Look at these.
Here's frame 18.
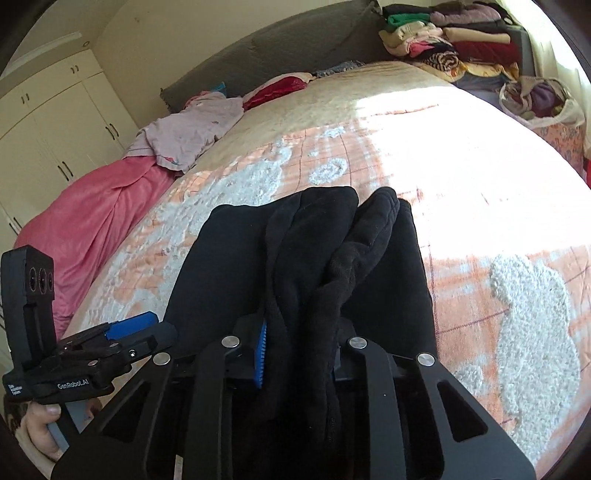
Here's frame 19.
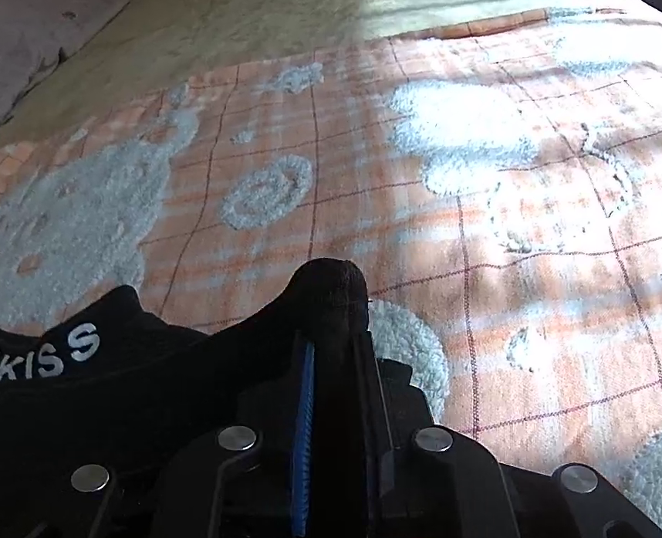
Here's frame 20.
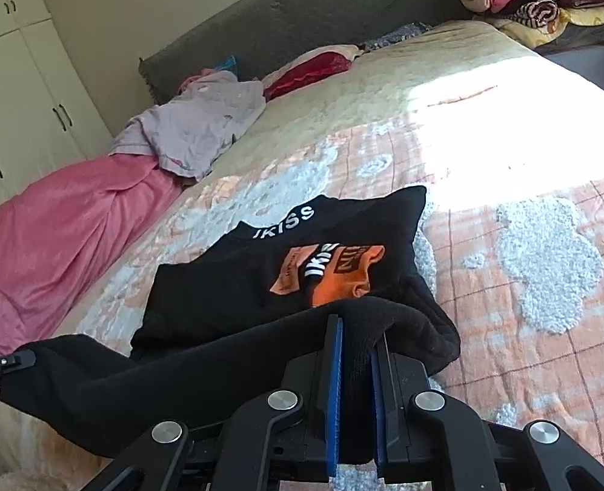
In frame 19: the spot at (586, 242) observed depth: 20.8cm
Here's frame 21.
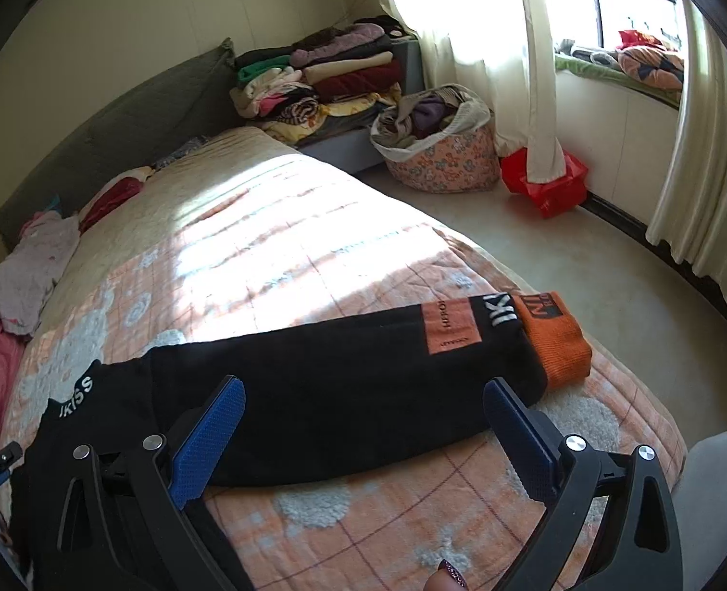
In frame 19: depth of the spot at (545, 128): 27.4cm
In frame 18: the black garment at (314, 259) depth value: 12.9cm
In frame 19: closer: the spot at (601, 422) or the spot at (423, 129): the spot at (601, 422)
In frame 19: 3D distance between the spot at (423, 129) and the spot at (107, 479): 28.6cm
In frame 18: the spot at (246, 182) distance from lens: 40.2cm
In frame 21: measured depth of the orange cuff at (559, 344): 17.2cm
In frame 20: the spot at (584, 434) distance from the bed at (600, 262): 14.5cm
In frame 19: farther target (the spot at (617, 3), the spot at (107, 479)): the spot at (617, 3)
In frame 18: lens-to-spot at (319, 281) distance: 12.1cm
